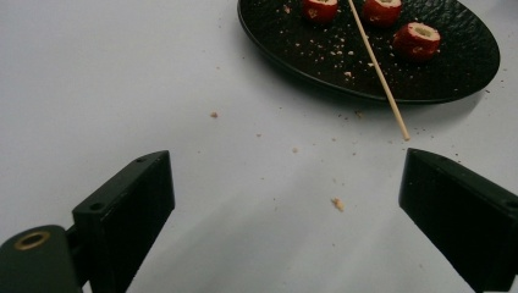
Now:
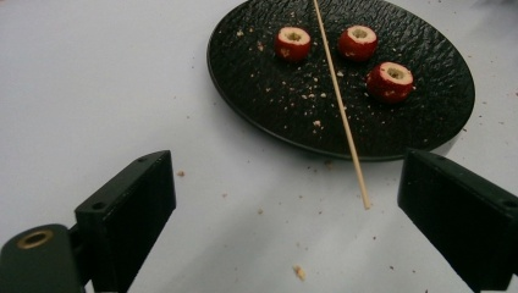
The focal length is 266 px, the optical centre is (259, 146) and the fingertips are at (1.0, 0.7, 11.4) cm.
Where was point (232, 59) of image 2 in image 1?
[261, 16]
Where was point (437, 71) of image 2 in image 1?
[461, 36]
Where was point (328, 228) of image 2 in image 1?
[362, 168]
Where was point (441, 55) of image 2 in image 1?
[463, 23]
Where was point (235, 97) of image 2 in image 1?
[267, 45]
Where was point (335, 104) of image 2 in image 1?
[363, 60]
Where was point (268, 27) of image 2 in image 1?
out of view
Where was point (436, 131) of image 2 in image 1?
[465, 83]
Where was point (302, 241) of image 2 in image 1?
[338, 177]
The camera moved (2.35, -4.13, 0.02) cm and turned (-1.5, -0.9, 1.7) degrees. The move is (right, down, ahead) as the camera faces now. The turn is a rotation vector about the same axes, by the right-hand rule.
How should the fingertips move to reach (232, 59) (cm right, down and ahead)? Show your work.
Match in image 1: (261, 16)
Lens distortion: small
Corrected for the turn = (261, 16) rotated by (1.5, 0.9, -1.7) degrees = (261, 7)
Parallax in y = 7 − 59 = -52 px
Pixels from centre = 7 − 146 = -139 px
Depth = (focal length × move down − pixels from centre × move ahead) ÷ parallax = (266 × (-4.13) − (-139) × 0.02) ÷ (-52) = (-1098.58 − (-2.78)) ÷ (-52) = -1095.8 ÷ (-52) = 21.1 cm
Right of the camera = (x − centre x) × depth ÷ focal length = (232 − 259) × 21.1 ÷ 266 = -2.1 cm
Down from the camera = (y − centre y) × depth ÷ focal length = (59 − 146) × 21.1 ÷ 266 = -6.9 cm
From the fingertips = (right, down, depth) − fingertips = (-2.1, -6.9, 21.1) − (1.0, 0.7, 11.4) = (-3.1, -7.6, 9.7) cm
Would closing now pinch that exact spot? no
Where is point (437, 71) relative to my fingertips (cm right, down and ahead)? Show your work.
Match in image 1: (461, 36)
Lens distortion: small
Corrected for the turn = (461, 36) rotated by (1.5, 0.9, -1.7) degrees = (467, 20)
Parallax in y = 20 − 71 = -51 px
Pixels from centre = 20 − 146 = -126 px
Depth = (focal length × move down − pixels from centre × move ahead) ÷ parallax = (266 × (-4.13) − (-126) × 0.02) ÷ (-51) = (-1098.58 − (-2.52)) ÷ (-51) = -1096.06 ÷ (-51) = 21.5 cm
Right of the camera ≈ 14.6 cm
Down from the camera ≈ -6.2 cm
From the fingertips = (right, down, depth) − fingertips = (14.6, -6.2, 21.5) − (1.0, 0.7, 11.4) = (13.6, -6.9, 10.1) cm
Would closing now pinch that exact spot? no
